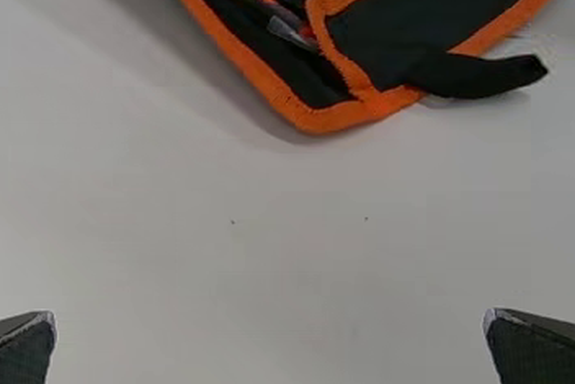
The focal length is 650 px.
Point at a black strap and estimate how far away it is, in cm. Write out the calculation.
Pixel: (448, 74)
Edges: (407, 73), (541, 78)
Span in pixels = √((541 − 407)² + (78 − 73)²) = 134 px
True span ≈ 5.3 cm
Depth = focal length × true span / span in pixels = 650 × 5.3 / 134 = 25.7 cm
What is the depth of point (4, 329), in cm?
9.0
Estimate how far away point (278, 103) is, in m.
0.244
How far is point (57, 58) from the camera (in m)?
0.267
